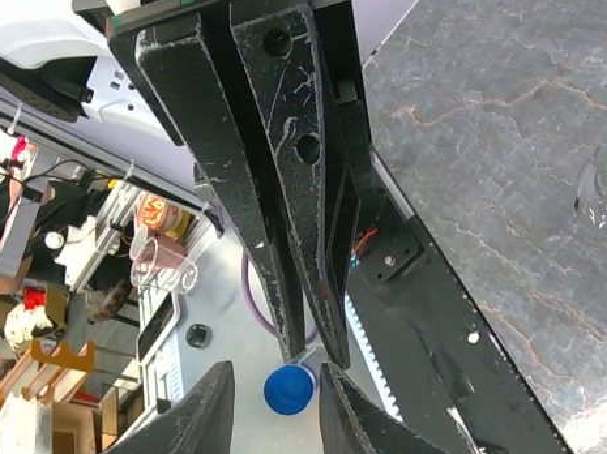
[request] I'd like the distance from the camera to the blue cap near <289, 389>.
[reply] 5.4 in
